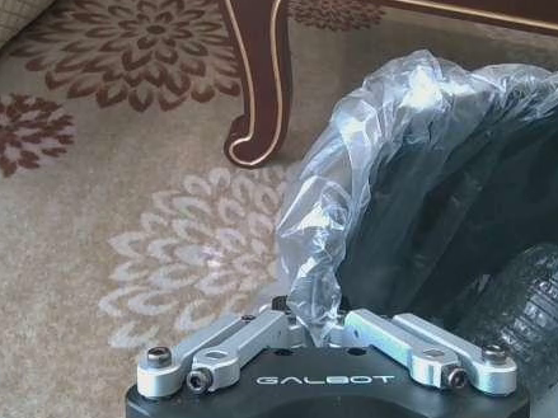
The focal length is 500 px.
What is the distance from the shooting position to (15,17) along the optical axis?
903 millimetres

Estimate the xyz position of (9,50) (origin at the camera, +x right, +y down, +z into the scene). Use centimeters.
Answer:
(-52.3, -30.9, 96.2)

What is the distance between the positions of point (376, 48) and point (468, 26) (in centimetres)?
31.8

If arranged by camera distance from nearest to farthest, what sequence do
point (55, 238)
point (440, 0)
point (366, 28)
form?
point (440, 0), point (55, 238), point (366, 28)

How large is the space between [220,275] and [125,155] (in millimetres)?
277

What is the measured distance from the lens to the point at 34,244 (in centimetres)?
66.6

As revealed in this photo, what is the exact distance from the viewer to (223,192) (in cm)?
77.0

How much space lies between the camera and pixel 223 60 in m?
1.03

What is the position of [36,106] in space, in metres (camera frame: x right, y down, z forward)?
(-0.420, -0.178, 0.862)

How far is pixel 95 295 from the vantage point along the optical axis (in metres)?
0.62

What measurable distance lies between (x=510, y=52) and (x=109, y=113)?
37.02 inches

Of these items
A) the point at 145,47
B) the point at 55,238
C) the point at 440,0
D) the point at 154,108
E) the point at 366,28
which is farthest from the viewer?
the point at 366,28

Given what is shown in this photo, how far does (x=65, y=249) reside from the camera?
0.67 metres

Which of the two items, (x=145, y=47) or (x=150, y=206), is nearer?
(x=150, y=206)

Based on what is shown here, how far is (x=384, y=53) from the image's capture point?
1120 millimetres

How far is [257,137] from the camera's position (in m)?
0.77

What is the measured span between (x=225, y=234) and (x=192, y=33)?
57.4 cm

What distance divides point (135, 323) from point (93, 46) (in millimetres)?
653

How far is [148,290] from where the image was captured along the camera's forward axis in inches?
25.10

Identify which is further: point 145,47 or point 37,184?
point 145,47

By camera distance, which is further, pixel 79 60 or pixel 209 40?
pixel 209 40

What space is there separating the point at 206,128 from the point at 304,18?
1.624 feet

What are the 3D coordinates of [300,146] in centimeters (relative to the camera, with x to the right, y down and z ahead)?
(3.8, -10.7, 86.1)
